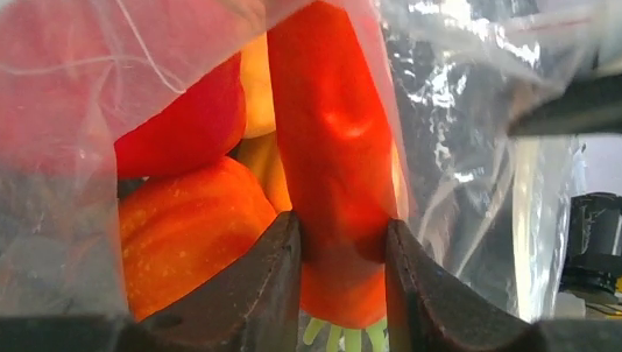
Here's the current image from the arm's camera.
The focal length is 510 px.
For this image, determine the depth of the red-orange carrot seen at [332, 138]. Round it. 11 centimeters.
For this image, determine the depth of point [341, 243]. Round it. 13 centimeters.
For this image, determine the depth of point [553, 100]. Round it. 11 centimeters.
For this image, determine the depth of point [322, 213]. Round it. 13 centimeters.
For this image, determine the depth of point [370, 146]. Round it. 11 centimeters.
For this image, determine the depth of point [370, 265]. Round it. 14 centimeters.
